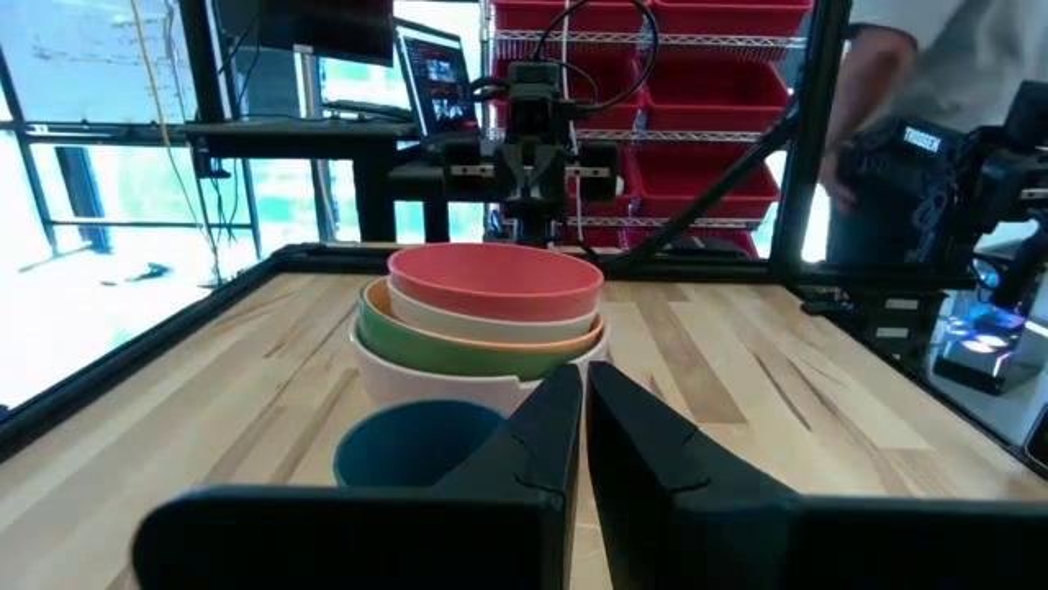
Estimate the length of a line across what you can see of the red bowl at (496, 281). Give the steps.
Real size ≈ 13.3 cm
Edge pixels: (391, 272), (598, 290)
Size in the image = sqrt((598 - 391)^2 + (290 - 272)^2) = 208 px
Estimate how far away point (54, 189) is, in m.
3.782
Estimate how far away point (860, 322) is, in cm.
80.3
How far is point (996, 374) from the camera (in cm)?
268.6
